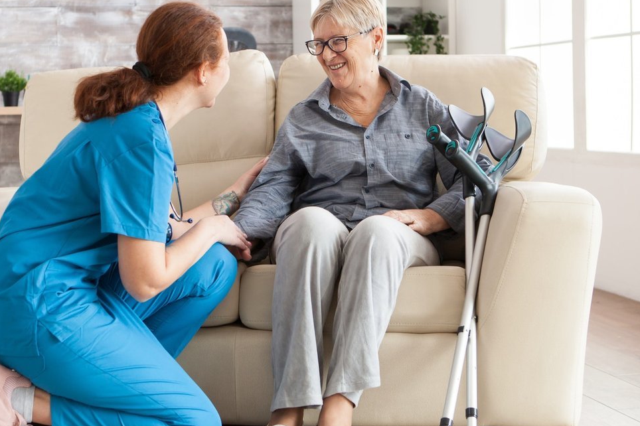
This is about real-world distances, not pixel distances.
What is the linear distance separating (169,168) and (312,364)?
0.53 metres

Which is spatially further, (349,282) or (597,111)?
(597,111)

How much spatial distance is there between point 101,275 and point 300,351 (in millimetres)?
459

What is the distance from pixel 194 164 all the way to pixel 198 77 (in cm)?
85

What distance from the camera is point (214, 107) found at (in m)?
2.82

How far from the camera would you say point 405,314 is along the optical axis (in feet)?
7.26

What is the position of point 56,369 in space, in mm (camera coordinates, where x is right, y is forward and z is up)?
(-537, 1918, -320)

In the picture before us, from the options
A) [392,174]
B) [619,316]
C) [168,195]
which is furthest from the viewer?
[619,316]

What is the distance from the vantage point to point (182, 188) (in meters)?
2.81

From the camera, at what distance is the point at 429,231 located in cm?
234

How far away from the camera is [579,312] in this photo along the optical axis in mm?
2208

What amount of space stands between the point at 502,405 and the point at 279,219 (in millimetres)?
697

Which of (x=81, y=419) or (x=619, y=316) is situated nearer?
(x=81, y=419)

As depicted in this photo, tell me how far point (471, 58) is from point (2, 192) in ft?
4.49

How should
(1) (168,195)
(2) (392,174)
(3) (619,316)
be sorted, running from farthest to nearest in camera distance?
(3) (619,316) → (2) (392,174) → (1) (168,195)

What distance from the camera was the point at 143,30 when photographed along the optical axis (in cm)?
198

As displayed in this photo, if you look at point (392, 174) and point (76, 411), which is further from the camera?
point (392, 174)

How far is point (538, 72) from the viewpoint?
2739mm

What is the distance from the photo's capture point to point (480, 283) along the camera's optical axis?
7.27 feet

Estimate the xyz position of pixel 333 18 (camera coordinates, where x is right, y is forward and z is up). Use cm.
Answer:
(3, 240, 49)

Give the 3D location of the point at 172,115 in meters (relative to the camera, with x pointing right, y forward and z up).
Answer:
(-0.31, 2.02, 0.21)

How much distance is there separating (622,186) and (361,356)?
7.71 feet

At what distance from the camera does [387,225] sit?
2154mm
